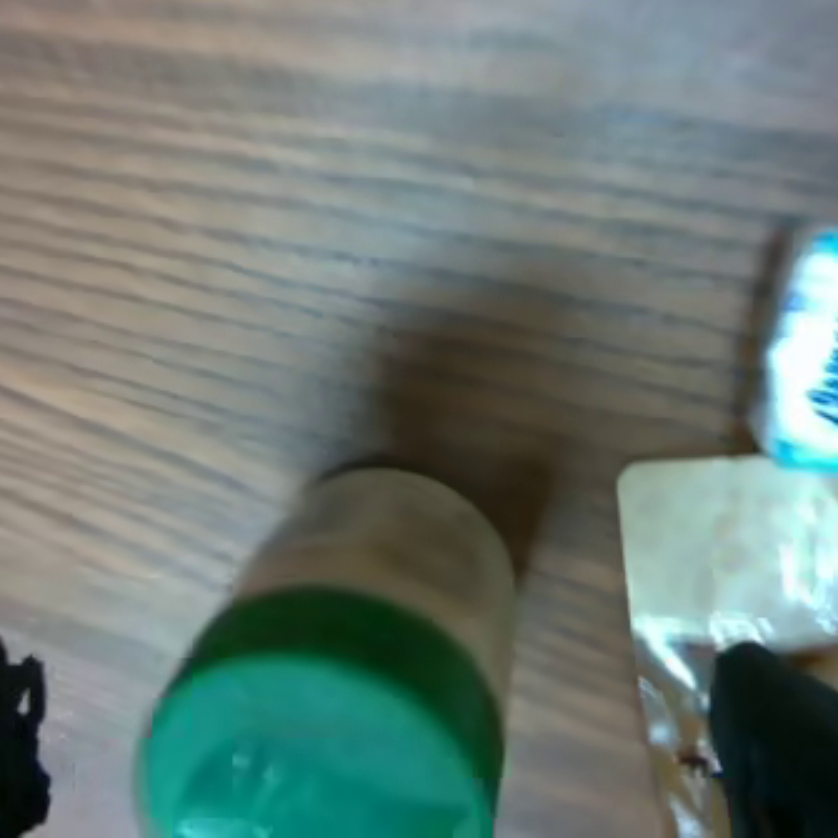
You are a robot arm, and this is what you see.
(1) Where along the depth axis is the green lid, counting from the camera? I need it in mm.
Solution: 118 mm.
(2) Give the lateral move that would center the gripper on the green lid. I need it in mm.
Solution: 9 mm left.
